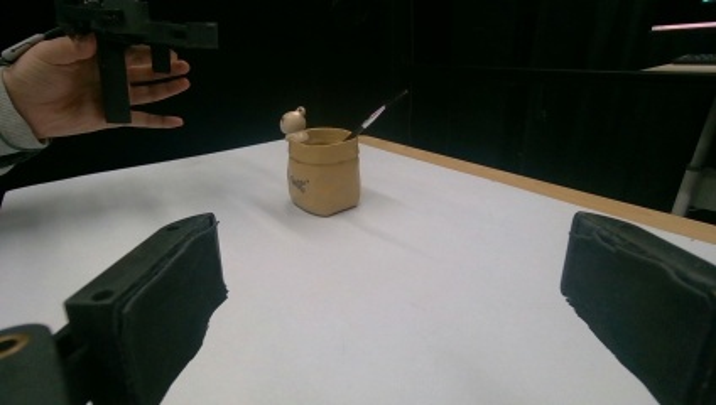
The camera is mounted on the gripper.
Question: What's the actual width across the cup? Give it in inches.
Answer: 3.0 inches, roughly.

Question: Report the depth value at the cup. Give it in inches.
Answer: Approximately 14.4 inches.

